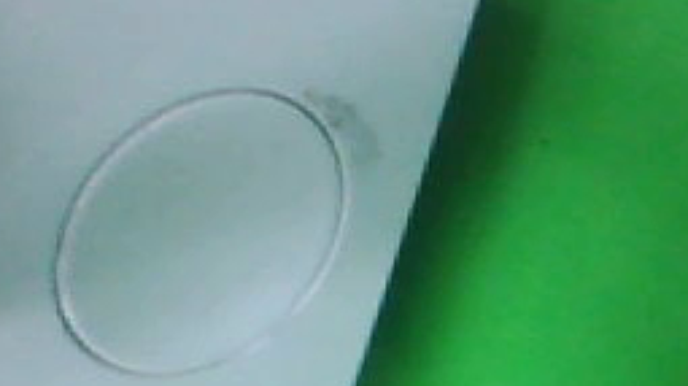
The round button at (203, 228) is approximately 3.4 centimeters in width.
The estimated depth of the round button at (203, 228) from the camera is 14.1 centimeters.
